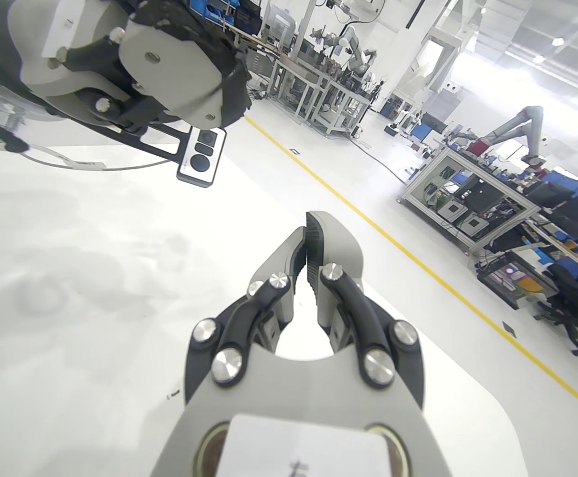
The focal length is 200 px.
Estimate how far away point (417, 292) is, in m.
1.727
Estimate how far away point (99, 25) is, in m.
0.104
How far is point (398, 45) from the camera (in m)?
4.732
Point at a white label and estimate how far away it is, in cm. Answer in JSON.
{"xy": [259, 446], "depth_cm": 4.4}
